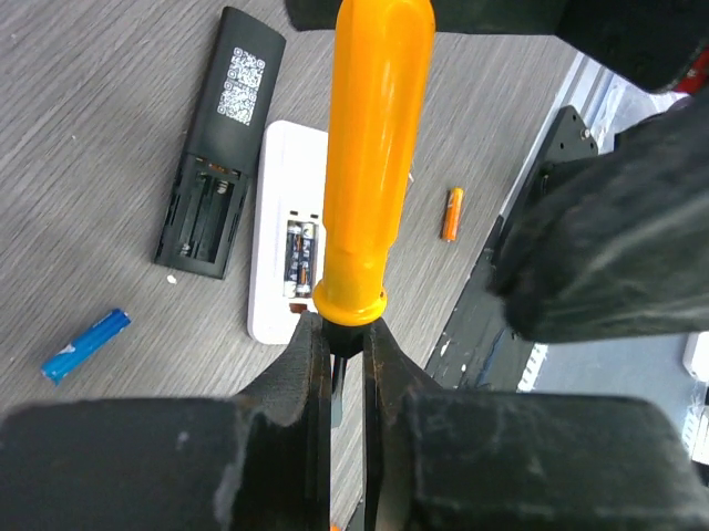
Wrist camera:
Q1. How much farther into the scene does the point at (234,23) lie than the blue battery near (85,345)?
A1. 3.8cm

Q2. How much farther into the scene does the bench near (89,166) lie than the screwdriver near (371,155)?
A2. 13.1cm

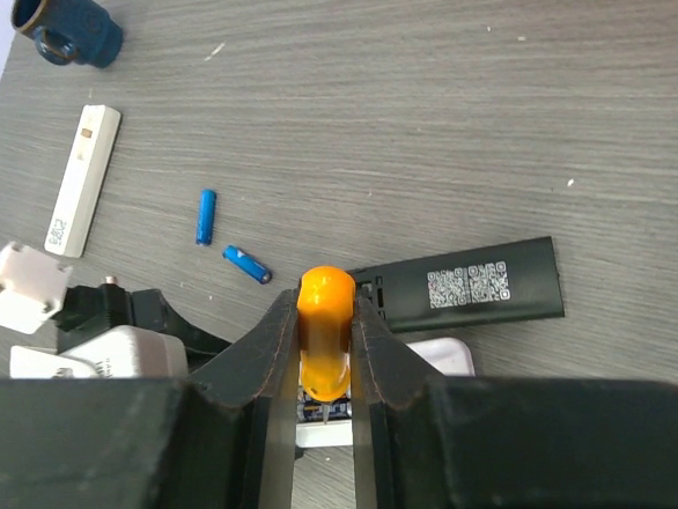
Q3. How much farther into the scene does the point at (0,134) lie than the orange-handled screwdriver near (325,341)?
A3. 44.5cm

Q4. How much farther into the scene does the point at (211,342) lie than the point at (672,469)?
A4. 21.2cm

